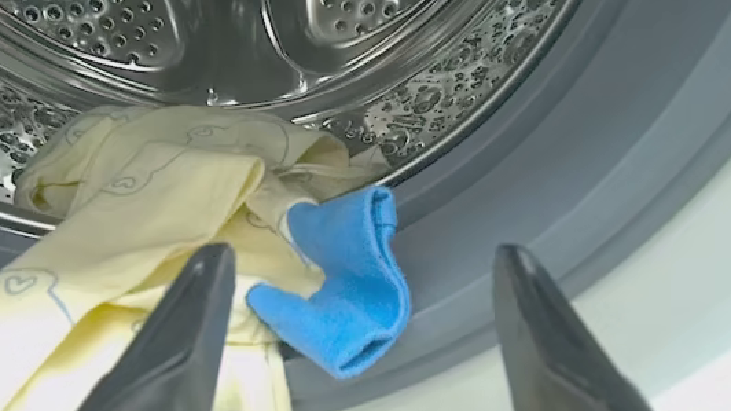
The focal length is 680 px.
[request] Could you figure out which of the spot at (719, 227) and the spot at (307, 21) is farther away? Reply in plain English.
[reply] The more distant is the spot at (307, 21).
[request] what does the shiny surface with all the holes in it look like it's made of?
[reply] shiny metal, probably stainless steel
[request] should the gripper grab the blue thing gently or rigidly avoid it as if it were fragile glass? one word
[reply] gently
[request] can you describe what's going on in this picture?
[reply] a gripper with two dark fingers is at the opening of what looks like a washing machine or dryer. pale yellow fabric with a line-drawn heart pattern is spilling out over the rim, with a soft blue piece of fabric beside it. the drum behind is shiny and perforated, with a grey seal around the opening.
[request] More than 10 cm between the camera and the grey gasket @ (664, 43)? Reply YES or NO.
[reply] YES
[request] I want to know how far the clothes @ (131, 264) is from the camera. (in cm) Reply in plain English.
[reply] About 21.5 cm.
